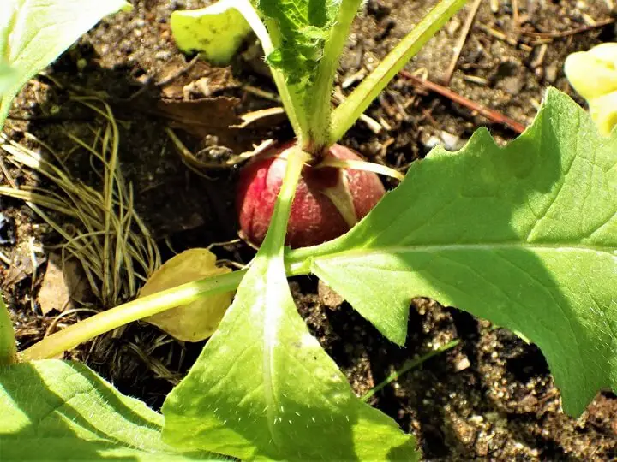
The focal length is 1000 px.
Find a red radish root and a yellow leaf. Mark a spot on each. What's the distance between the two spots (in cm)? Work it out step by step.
Red radish root: at (312, 197), depth ≈ 20.2 cm
Yellow leaf: at (196, 310), depth ≈ 20.5 cm
Offset across the image ≈ 3.3 cm
Depth offset = 20.5 − 20.2 = 0.3 cm
Straight-line distance = √(offset across the image² + depth offset²) = √(3.3² + 0.3²) = 3.3 cm
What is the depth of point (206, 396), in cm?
17.1
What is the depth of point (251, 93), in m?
0.228
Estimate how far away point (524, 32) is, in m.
0.244
